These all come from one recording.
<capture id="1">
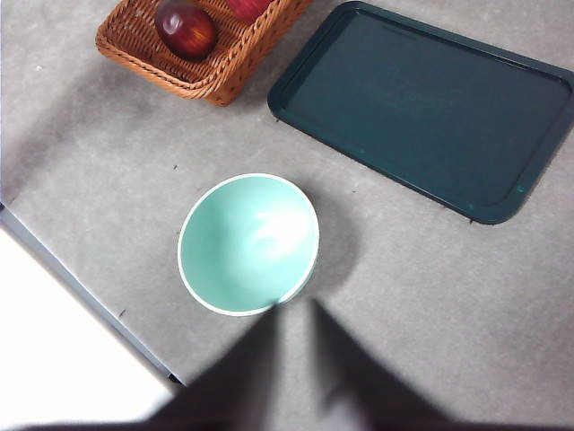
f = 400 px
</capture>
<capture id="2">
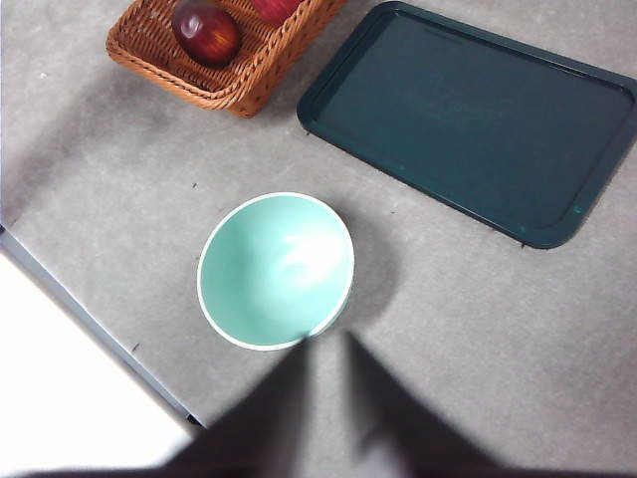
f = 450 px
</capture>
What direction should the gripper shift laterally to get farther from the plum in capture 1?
right
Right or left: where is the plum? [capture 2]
left
